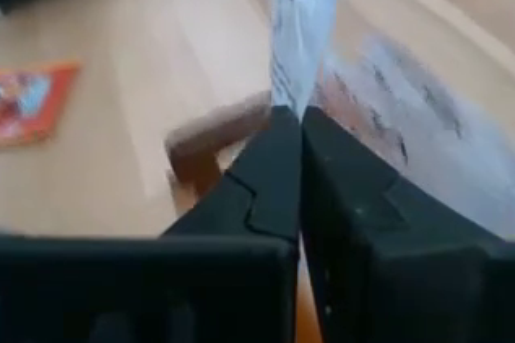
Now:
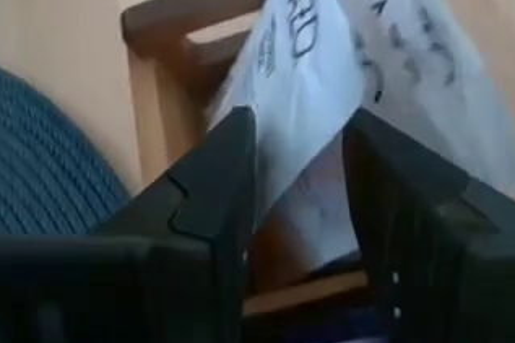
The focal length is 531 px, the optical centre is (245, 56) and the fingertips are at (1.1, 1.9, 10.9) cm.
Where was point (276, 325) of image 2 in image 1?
out of view
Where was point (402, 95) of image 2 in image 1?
[423, 150]
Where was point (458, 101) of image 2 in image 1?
[473, 148]
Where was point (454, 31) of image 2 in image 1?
[454, 99]
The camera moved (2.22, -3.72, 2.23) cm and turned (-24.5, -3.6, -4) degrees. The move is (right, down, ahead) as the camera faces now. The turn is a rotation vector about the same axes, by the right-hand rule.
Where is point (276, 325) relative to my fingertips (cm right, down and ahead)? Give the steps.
Match in image 1: out of view, so can't triangulate
Estimated depth ≈ 12.4 cm
Right of the camera = (x - centre x) * depth / focal length = (276 - 245) * 12.4 / 531 = 0.7 cm
Down from the camera = (y - centre y) * depth / focal length = (325 - 56) * 12.4 / 531 = 6.3 cm
From the fingertips = (right, down, depth) - fingertips = (0.7, 6.3, 12.4) - (1.1, 1.9, 10.9) = (-0.4, 4.4, 1.5) cm
If I closed now, would that point be between the fingertips? no
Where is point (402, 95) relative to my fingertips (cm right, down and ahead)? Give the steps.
Match in image 1: (423, 150)
Lens distortion: small
Without the rotation = (423, 150) rotated by (24.5, 3.6, 4) degrees = (465, -67)
Disparity in y = -67 - 95 = -162 px
Pixels from centre = -67 - 56 = -123 px
Depth = (focal length * move down - pixels from centre * move ahead) / disparity = (531 * (-3.72) - (-123) * 2.23) / (-162) = (-1975.32 - (-274.29)) / (-162) = -1701.03 / (-162) = 10.5 cm
Right of the camera = (x - centre x) * depth / focal length = (402 - 245) * 10.5 / 531 = 3.1 cm
Down from the camera = (y - centre y) * depth / focal length = (95 - 56) * 10.5 / 531 = 0.8 cm
From the fingertips = (right, down, depth) - fingertips = (3.1, 0.8, 10.5) - (1.1, 1.9, 10.9) = (2.0, -1.1, -0.4) cm
If I closed now, would that point be between the fingertips? maybe
